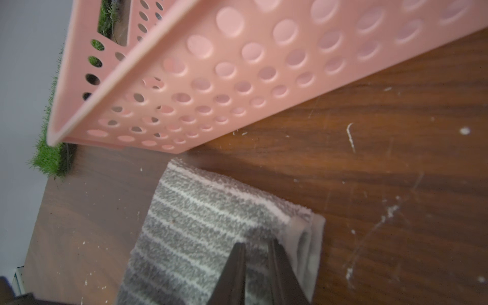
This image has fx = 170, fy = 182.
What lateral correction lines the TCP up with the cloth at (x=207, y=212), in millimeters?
Left: 27mm
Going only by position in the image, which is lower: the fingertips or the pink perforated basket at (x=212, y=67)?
The fingertips
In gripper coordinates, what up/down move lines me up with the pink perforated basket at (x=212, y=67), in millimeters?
Up: 86mm
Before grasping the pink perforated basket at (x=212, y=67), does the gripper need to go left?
Yep
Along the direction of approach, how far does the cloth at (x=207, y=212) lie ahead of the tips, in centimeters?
2cm
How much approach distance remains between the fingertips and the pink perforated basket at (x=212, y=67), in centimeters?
2cm
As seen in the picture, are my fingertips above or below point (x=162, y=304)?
Above
